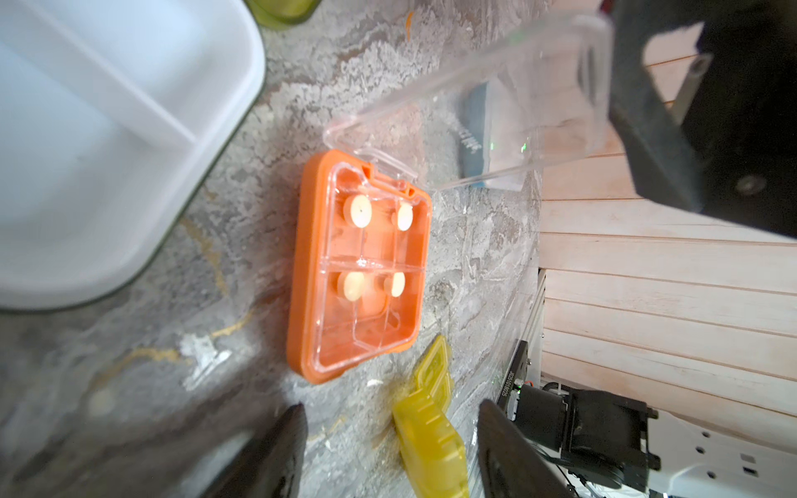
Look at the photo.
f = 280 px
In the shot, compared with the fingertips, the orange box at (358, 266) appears higher.
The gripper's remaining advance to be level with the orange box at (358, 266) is 0.021 metres.
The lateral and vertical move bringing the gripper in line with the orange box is 0.011 metres left and 0.042 metres up.
